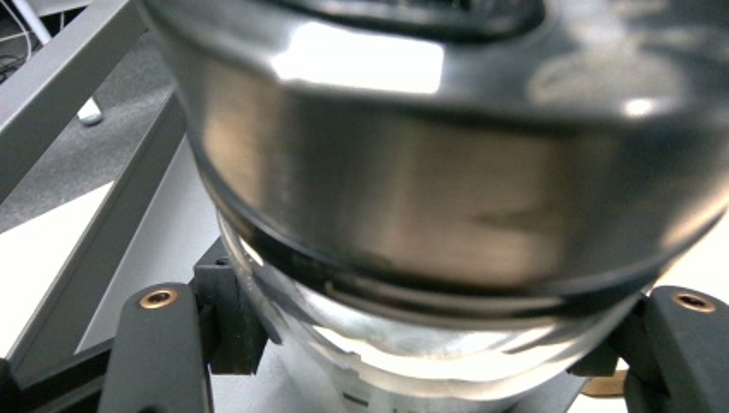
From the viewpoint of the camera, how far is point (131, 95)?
1436 millimetres

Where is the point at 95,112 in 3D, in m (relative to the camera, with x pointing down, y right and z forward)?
(-0.334, -0.955, 1.312)

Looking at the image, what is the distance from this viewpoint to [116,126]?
131.2cm

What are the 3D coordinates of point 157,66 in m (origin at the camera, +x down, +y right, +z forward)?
(-0.599, -0.885, 1.580)

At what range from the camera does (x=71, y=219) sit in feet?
0.99

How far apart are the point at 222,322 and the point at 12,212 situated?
1.38 m

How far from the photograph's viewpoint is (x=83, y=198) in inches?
12.35

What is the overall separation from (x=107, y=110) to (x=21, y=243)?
1.33 metres

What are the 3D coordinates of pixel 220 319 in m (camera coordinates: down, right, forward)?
(0.023, -0.030, 0.077)

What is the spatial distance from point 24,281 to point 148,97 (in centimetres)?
137.6

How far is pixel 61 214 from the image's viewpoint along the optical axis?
11.97 inches

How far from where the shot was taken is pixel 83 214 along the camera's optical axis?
12.01 inches

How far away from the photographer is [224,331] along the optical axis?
0.08 m

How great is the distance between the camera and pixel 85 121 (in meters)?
1.30

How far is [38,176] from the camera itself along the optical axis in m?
1.15
